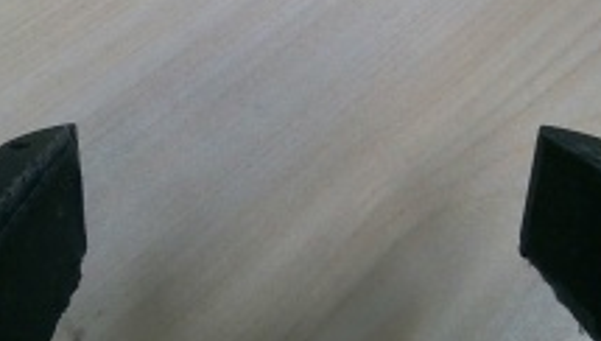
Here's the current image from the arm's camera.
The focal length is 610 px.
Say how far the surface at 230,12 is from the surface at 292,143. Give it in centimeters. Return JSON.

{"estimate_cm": 3.6}

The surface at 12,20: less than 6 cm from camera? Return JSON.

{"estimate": false}

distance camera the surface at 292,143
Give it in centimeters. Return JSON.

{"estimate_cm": 13.5}

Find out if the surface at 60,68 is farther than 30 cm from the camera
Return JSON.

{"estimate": false}

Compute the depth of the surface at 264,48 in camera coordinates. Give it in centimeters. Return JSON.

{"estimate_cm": 14.1}

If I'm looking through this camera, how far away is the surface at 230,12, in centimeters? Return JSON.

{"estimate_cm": 14.3}

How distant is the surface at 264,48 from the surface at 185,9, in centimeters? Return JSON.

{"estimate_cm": 2.2}

